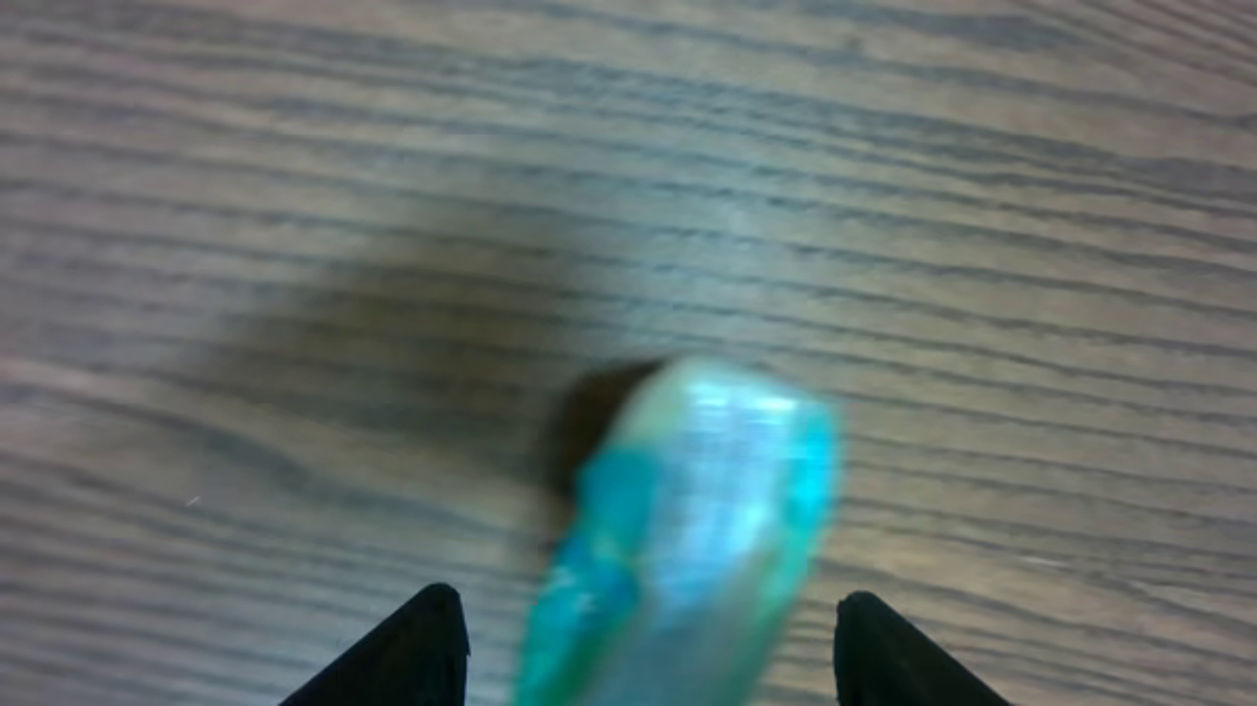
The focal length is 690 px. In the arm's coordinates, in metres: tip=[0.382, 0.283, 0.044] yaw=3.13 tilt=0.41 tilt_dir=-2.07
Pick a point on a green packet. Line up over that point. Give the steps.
Green packet: at (707, 480)
Where the gripper would land: (632, 554)
Error right in the image ≈ 0.014 m
Error up in the image ≈ 0.013 m
Image right, in the arm's axes = (cos(yaw), sin(yaw)) = (cos(3.13), sin(3.13)) = (-1.000, 0.012)
Image up, in the arm's axes = (-sin(yaw), cos(yaw)) = (-0.012, -1.000)
Move = error right × image right + error up × image up = 0.014 × (-1.000, 0.012) + 0.013 × (-0.012, -1.000) = (-0.014, -0.013) m
New position = tip + move = (0.382, 0.283) + (-0.014, -0.013) = (0.368, 0.270) m
Length of the move = √((-0.014)² + (-0.013)²) = 0.019 m
Lined up to begin with (within 0.02 m)? 0.019 < 0.02, so yes
